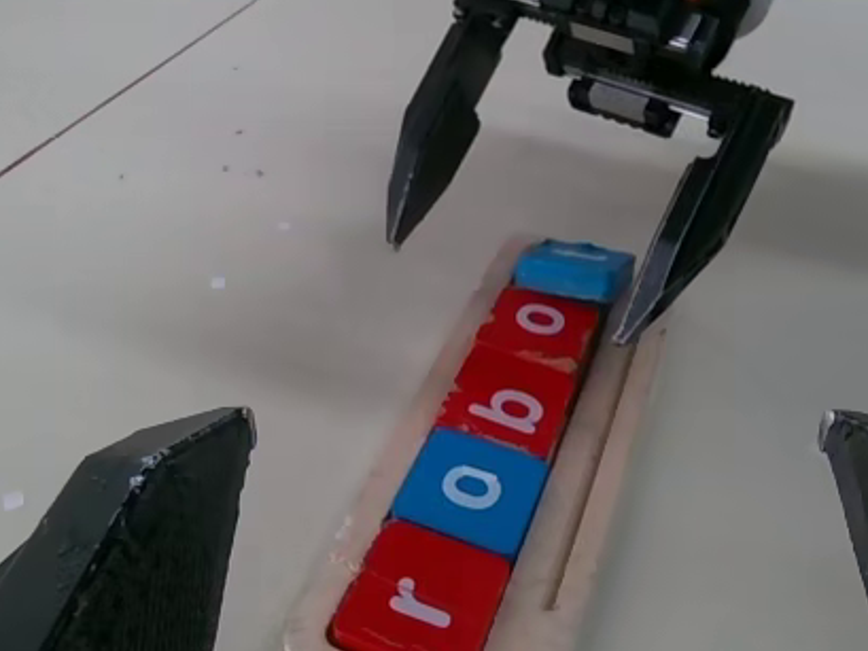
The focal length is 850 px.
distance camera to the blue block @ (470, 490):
20.7 centimetres
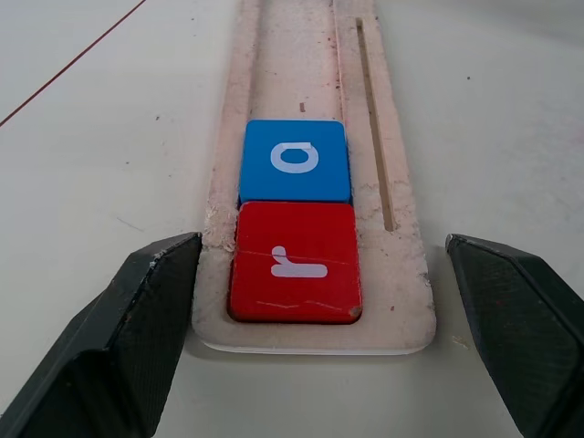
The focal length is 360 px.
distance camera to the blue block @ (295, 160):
10.7 centimetres
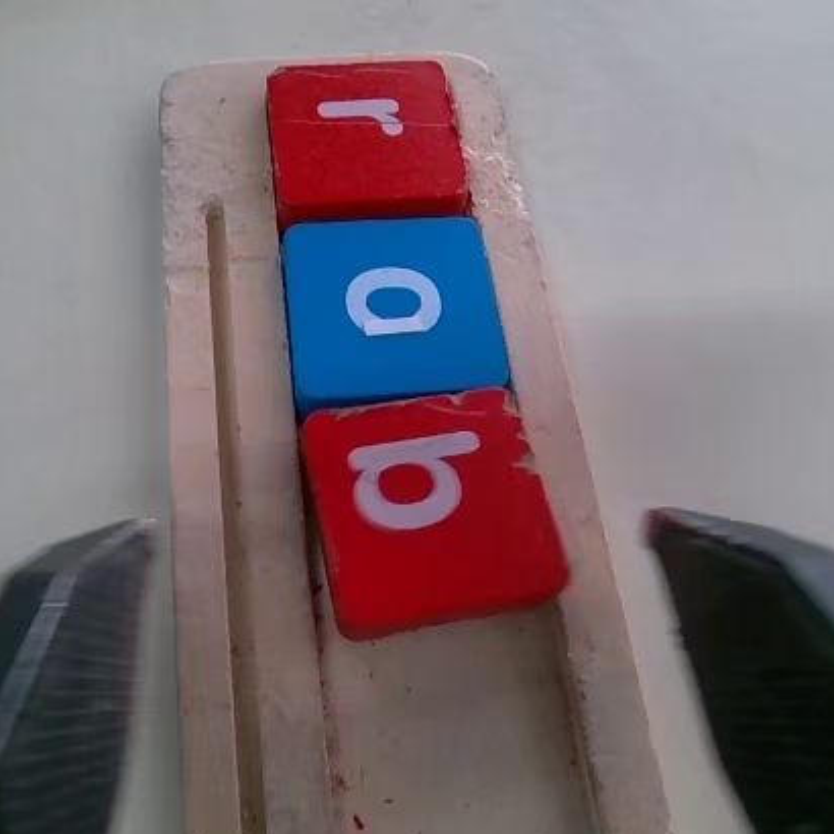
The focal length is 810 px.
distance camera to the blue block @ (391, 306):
12.2 centimetres
